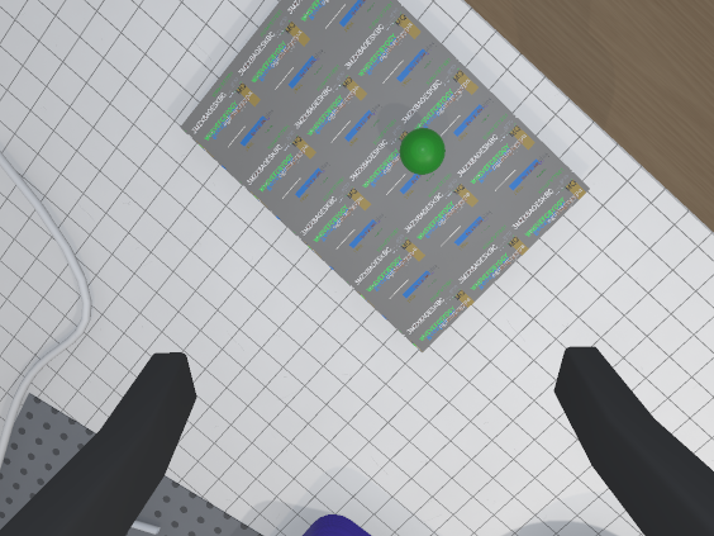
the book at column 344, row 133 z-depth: 31.5 centimeters.
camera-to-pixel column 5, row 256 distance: 38.0 centimeters.
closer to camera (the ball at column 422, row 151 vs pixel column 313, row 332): The ball at column 422, row 151.
